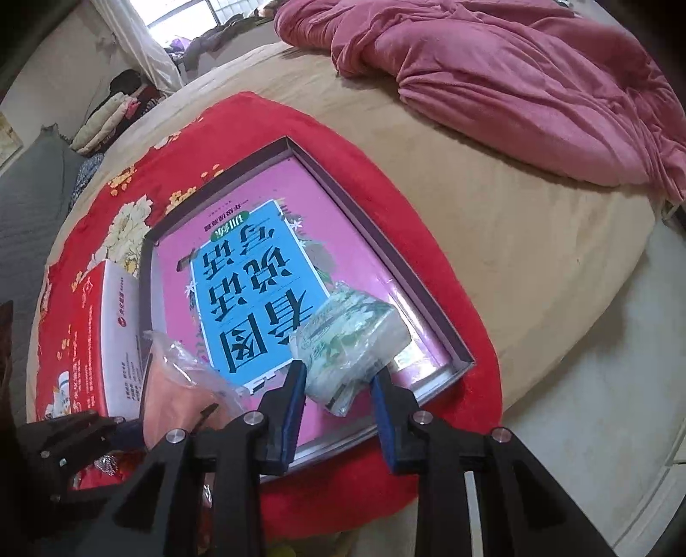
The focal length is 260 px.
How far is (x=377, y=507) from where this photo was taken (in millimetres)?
144

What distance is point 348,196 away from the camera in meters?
0.195

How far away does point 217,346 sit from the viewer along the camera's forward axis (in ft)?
0.664

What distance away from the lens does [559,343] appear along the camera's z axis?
0.556 ft

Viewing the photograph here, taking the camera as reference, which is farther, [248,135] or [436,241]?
[248,135]

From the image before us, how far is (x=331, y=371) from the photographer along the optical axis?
10.7cm

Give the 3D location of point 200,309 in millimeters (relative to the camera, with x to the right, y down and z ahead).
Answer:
(-132, 9, 224)

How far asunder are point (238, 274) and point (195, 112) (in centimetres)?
75.2

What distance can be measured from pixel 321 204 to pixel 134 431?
240mm

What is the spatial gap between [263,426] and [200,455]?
23mm

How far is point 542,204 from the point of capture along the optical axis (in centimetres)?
19.6

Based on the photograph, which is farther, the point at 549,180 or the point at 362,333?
the point at 549,180

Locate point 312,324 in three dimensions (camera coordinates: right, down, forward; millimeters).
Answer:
(-15, 13, 138)

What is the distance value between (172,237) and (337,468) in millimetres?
313

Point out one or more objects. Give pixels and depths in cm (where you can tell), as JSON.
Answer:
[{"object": "red floral blanket", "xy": [299, 124], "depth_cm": 31.8}, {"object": "pink quilt", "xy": [514, 77]}, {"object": "bagged mask", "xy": [176, 393], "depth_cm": 11.3}, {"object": "green-patterned tissue pack", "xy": [347, 338], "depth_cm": 11.1}]

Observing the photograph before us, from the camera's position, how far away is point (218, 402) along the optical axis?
0.124 metres

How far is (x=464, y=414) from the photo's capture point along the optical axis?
0.149 metres

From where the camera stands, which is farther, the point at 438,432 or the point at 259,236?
the point at 259,236
